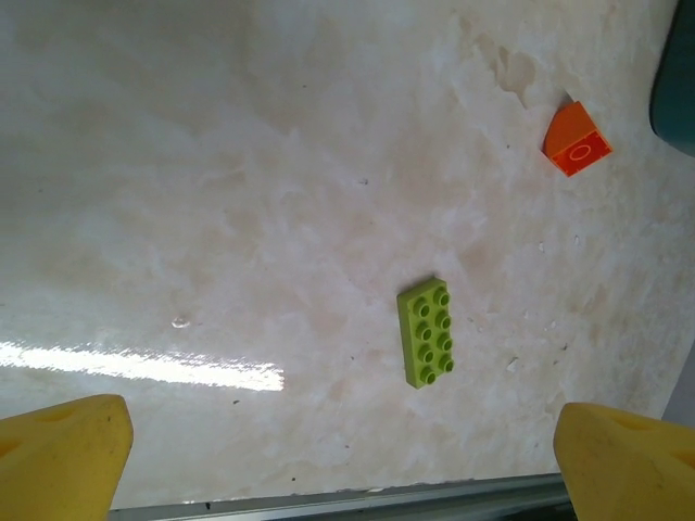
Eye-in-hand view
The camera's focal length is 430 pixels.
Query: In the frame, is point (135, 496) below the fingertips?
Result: yes
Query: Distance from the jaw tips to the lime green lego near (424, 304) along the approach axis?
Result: 13.7 centimeters
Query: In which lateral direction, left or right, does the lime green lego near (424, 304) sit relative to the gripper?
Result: right
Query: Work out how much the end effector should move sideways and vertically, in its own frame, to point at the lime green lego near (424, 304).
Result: 4.5 centimeters to the right / 5.4 centimeters down
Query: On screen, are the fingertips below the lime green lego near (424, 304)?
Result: yes
